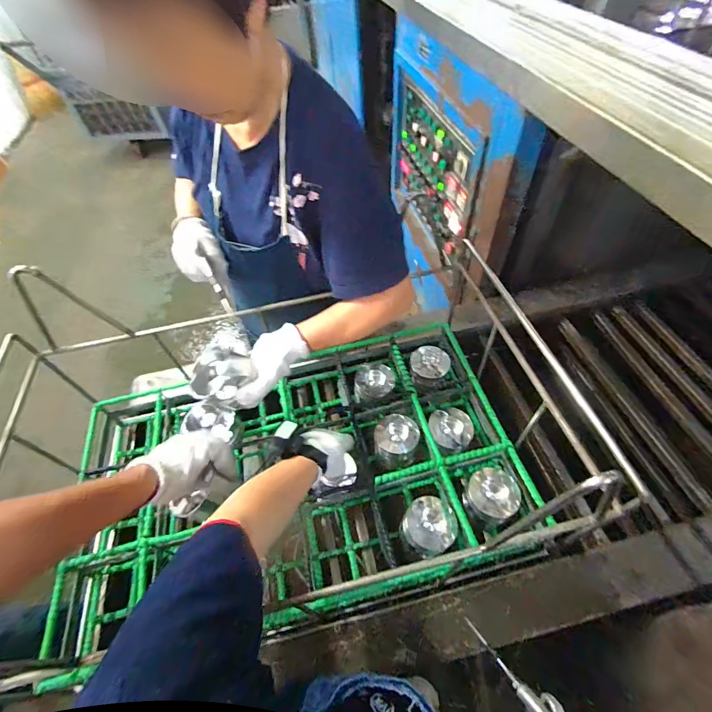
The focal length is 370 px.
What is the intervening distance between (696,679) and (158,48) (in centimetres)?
113.1

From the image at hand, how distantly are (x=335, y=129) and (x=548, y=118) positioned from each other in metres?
0.342

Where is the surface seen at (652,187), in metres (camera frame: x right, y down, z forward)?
(0.357, -0.202, 0.446)

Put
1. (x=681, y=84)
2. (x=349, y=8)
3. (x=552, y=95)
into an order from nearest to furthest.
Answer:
(x=681, y=84)
(x=552, y=95)
(x=349, y=8)

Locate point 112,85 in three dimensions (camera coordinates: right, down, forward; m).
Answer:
(-0.301, -0.334, 0.458)

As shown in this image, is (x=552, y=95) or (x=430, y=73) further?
(x=430, y=73)

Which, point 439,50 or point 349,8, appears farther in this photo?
point 349,8

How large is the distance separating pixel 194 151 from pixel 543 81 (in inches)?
23.01

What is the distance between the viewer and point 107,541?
2.340 feet

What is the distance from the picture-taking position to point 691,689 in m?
0.552

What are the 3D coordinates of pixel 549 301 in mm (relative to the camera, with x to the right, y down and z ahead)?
(535, -149, 1024)

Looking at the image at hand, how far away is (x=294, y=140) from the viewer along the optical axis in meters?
0.548

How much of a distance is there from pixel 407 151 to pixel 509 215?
622mm

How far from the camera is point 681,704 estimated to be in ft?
1.860

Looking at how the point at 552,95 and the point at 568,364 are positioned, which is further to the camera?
the point at 568,364

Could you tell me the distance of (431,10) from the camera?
0.867m

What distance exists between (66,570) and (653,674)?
0.979 meters

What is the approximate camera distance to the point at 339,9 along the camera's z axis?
1.788 m

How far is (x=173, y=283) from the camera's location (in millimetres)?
2184

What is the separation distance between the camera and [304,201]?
581mm

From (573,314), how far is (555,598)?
0.704m

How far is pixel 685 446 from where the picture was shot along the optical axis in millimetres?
802

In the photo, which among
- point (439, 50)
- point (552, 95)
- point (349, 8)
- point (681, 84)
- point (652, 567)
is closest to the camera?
point (681, 84)
